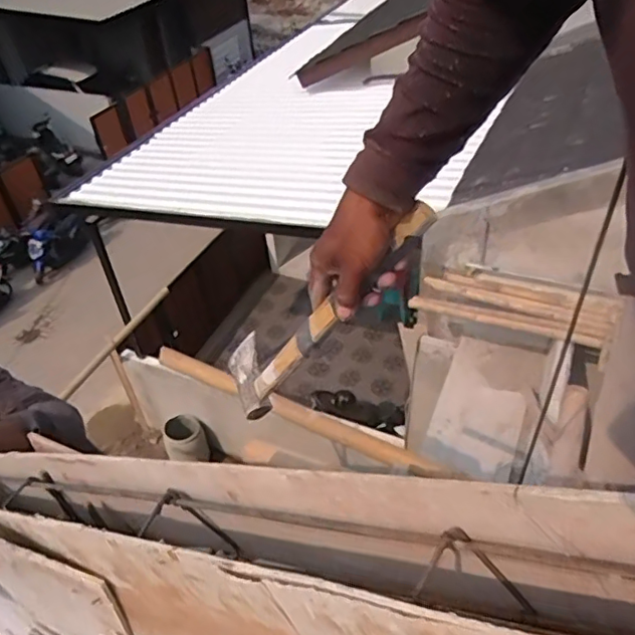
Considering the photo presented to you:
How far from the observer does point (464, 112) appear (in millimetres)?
465

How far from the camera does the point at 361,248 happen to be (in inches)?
19.94

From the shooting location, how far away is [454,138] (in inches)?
18.74

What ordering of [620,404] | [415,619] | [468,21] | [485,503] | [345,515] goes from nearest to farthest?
[415,619]
[485,503]
[468,21]
[345,515]
[620,404]

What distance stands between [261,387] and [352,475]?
0.22 metres

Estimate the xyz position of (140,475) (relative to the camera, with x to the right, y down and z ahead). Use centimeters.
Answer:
(-20.0, 17.8, 64.1)

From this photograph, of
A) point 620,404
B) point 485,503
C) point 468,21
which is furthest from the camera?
point 620,404

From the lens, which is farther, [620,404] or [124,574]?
[620,404]

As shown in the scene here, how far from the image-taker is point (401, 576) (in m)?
0.51

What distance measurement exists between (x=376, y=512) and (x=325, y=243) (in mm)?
242

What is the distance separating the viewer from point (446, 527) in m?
0.42

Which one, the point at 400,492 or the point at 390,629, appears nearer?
the point at 390,629

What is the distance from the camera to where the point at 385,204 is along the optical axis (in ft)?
1.61

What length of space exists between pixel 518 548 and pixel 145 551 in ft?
1.04

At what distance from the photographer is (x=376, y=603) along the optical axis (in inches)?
14.08

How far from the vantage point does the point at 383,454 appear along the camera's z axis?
1.30 metres

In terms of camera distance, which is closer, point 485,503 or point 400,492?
point 485,503

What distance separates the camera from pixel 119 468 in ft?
2.17

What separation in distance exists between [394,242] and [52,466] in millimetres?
555

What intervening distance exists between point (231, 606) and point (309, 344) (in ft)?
0.84

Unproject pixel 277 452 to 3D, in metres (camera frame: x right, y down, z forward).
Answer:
(-0.088, 0.301, 1.267)

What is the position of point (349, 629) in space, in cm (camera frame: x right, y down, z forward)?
(2.2, 21.6, 39.4)

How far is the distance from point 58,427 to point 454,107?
938 mm
